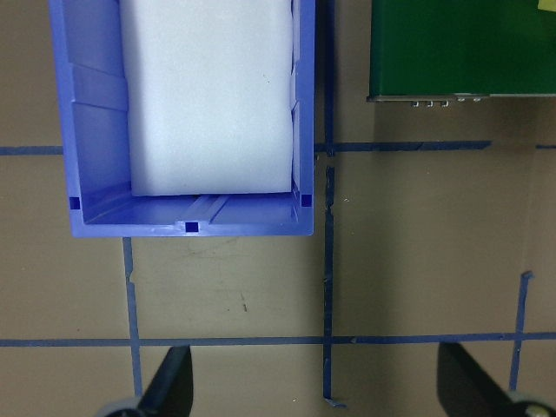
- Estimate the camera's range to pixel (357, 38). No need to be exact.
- 435 millimeters
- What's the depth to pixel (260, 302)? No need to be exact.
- 493 millimeters
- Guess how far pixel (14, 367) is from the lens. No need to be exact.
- 512 millimeters
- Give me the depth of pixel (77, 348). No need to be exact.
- 506 millimeters
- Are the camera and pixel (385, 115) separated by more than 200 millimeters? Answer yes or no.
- yes
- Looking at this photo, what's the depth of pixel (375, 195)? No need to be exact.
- 467 millimeters
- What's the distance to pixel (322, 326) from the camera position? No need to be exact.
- 498 millimeters
